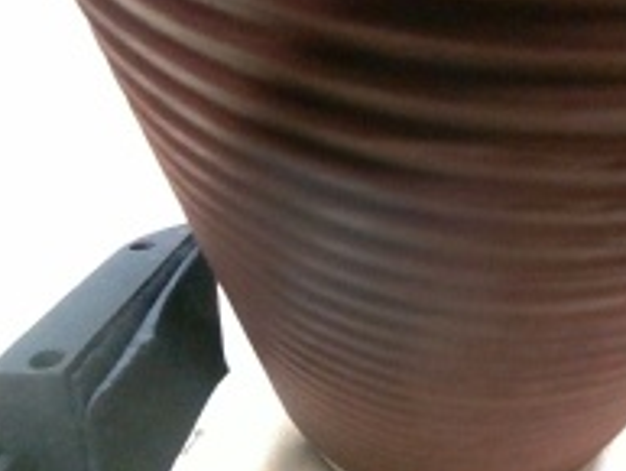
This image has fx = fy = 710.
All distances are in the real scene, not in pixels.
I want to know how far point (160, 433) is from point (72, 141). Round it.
Around 11 cm, point to point.
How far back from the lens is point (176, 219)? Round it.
Estimated at 15 cm.
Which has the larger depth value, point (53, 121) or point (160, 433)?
The farther one is point (53, 121).
